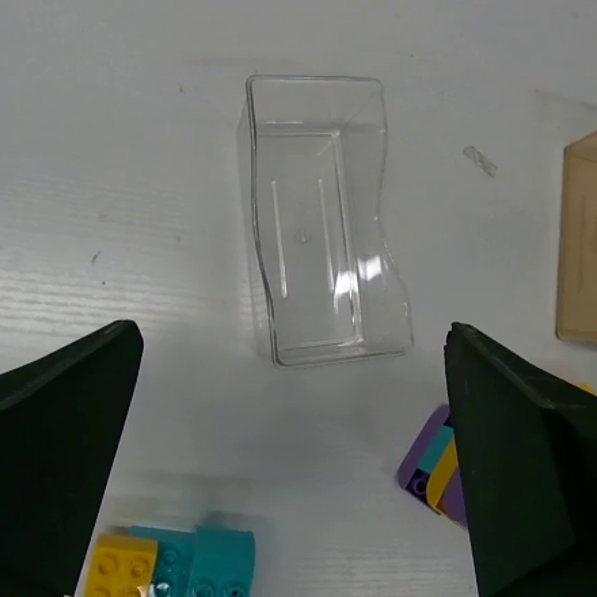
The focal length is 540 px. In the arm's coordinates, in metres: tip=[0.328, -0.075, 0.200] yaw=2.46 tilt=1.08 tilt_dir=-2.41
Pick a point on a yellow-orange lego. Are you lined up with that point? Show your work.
Yellow-orange lego: at (122, 563)
Going straight down, the gripper lands at: (208, 353)
Error right in the picture ≈ -0.043 m
Error up in the picture ≈ -0.108 m
Picture right, in the arm's axes = (cos(yaw), sin(yaw)) = (cos(2.46), sin(2.46)) = (-0.777, 0.630)
Picture up, in the arm's axes = (-sin(yaw), cos(yaw)) = (-0.630, -0.777)
Move = error right × picture right + error up × picture up = -0.043 × (-0.777, 0.630) + (-0.108) × (-0.630, -0.777) = (0.101, 0.057) m
Target = tip + move = (0.328, -0.075) + (0.101, 0.057) = (0.429, -0.018) m
Length of the move = √(0.101² + 0.057²) = 0.116 m
Lined up (within 0.02 m)? 0.116 ≥ 0.02, so no
